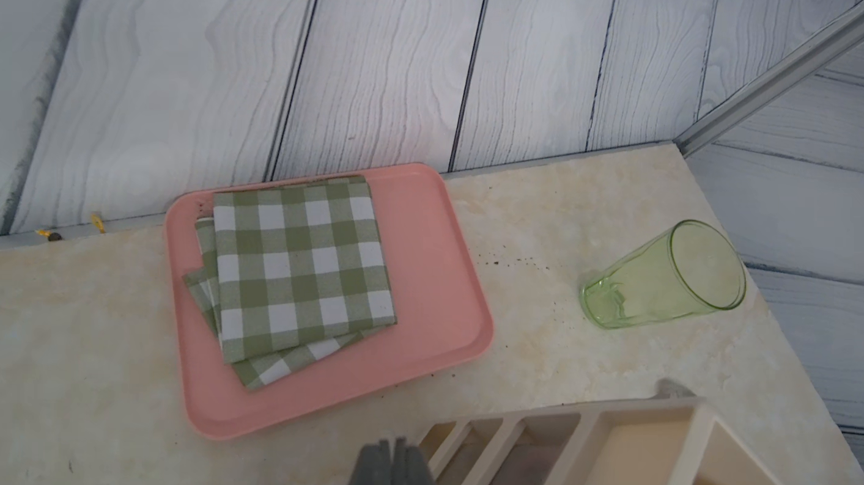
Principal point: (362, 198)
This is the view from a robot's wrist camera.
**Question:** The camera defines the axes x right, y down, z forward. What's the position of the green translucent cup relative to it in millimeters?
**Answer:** [267, 44, 364]

